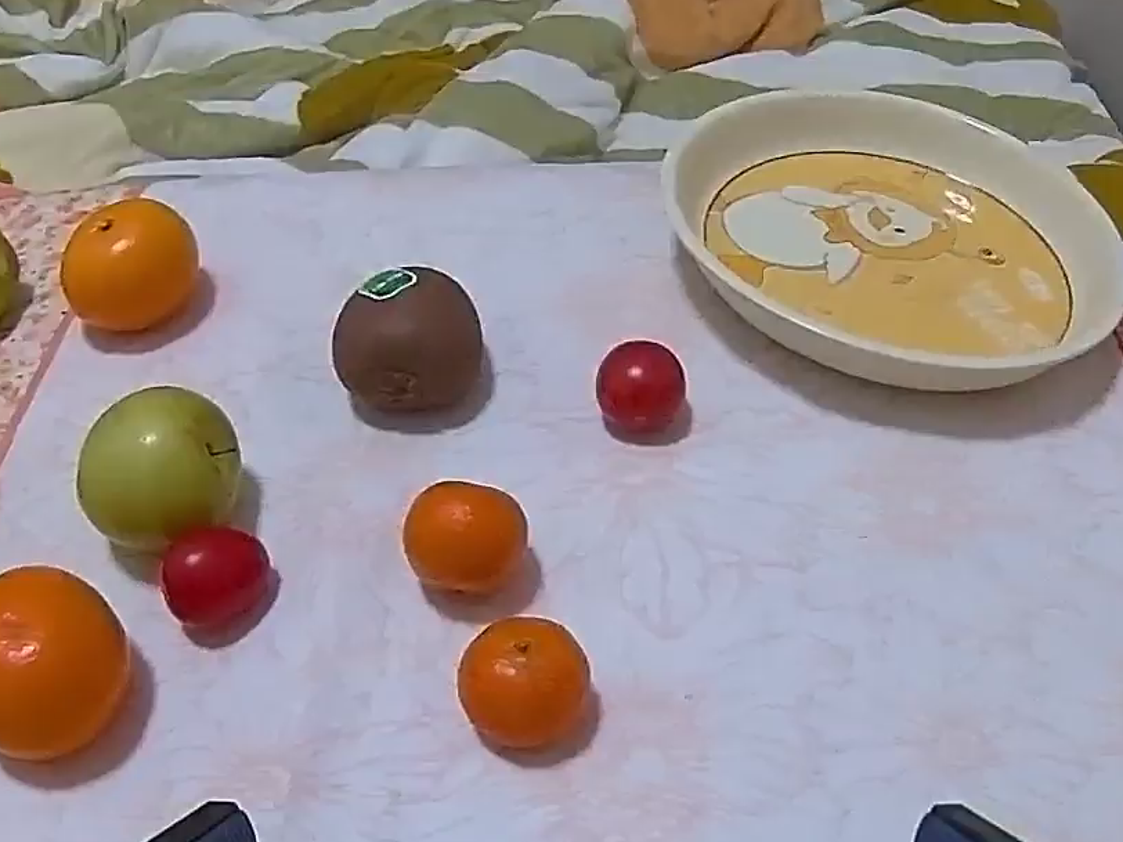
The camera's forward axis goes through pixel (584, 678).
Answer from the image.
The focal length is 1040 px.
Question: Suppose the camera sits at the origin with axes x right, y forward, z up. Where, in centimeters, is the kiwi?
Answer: [-5.8, 34.1, 8.1]

